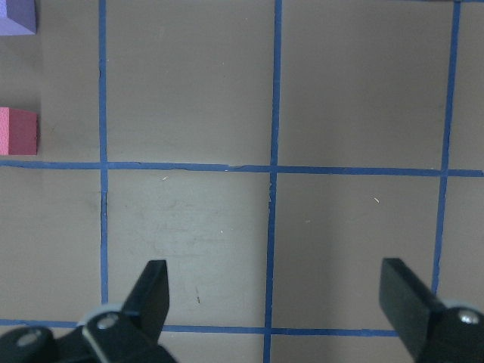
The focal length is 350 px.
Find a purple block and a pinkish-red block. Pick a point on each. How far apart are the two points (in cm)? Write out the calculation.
Purple block: at (17, 13), depth ≈ 44.4 cm
Pinkish-red block: at (17, 122), depth ≈ 45.8 cm
Difference across the image ≈ 13.7 cm
Depth difference = 45.8 - 44.4 = 1.4 cm
Straight-line distance = √(difference across the image² + depth difference²) = √(13.7² + 1.4²) = 13.8 cm
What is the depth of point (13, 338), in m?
0.091
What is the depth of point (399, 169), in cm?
49.6
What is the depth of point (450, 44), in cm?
47.9
